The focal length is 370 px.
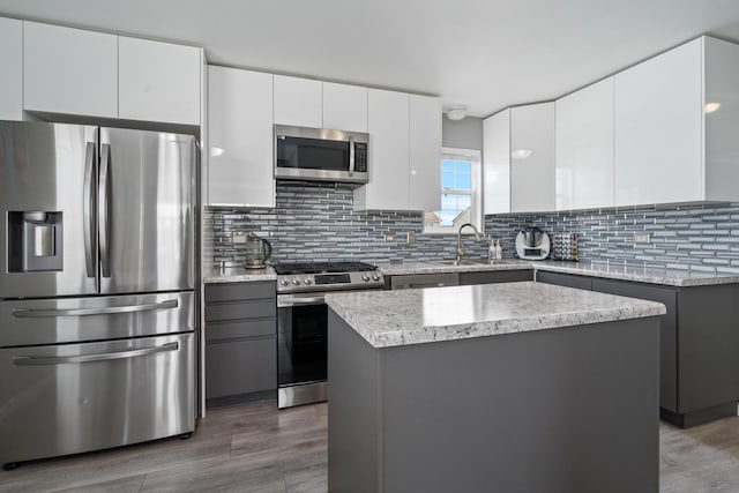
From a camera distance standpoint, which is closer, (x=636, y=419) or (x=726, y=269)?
(x=636, y=419)

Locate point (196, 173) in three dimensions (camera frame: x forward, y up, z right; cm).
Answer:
(232, 46, -109)

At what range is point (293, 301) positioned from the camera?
2.58 meters

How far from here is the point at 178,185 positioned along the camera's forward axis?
2145 millimetres

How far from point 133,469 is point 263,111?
95.7 inches

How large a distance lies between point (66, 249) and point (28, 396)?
2.57 ft

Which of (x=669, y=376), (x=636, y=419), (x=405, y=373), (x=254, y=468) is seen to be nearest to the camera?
(x=405, y=373)

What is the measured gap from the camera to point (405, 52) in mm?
2592

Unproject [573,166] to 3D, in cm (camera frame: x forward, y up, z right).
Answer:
(324, 71, 181)

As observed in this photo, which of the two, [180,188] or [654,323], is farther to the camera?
[180,188]

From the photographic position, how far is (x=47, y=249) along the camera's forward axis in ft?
6.34

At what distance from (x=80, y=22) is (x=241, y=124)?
3.44 feet

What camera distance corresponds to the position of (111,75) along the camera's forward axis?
89.6 inches

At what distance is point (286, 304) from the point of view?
8.45 feet

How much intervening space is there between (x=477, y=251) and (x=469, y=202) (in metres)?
0.54

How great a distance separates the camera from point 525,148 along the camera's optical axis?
3.52m

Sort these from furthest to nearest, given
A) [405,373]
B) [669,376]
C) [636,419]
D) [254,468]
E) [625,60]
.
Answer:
[625,60] → [669,376] → [254,468] → [636,419] → [405,373]

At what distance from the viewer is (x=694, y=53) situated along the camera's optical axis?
2344mm

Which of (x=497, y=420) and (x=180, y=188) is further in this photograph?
(x=180, y=188)

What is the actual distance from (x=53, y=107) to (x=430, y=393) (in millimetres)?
2660

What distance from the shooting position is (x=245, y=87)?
9.15ft

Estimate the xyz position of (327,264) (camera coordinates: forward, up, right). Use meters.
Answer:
(3.03, -0.15, -0.35)

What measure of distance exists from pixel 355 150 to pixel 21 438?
2697 millimetres
